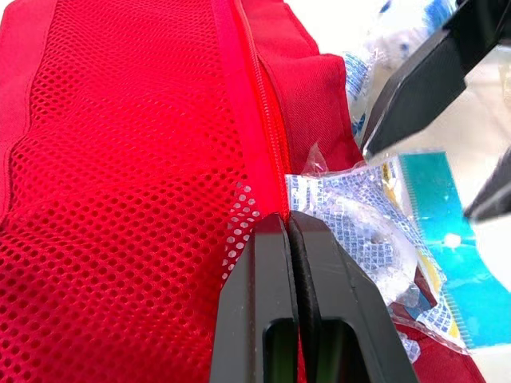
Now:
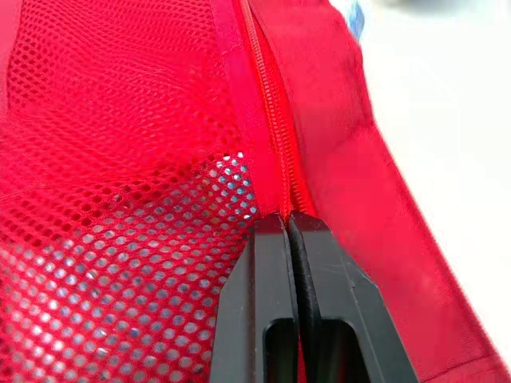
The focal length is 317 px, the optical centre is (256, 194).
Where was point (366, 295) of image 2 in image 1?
on the gripper
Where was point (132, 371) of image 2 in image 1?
out of view
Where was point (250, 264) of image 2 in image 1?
on the gripper
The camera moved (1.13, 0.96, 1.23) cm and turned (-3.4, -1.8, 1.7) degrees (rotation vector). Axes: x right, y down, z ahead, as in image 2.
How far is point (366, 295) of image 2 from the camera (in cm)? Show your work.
Match in image 1: it moves with the camera, so can't triangulate
Estimated depth ≈ 6.2 cm
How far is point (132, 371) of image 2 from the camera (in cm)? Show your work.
Match in image 1: out of view, so can't triangulate
Estimated depth ≈ 7.8 cm
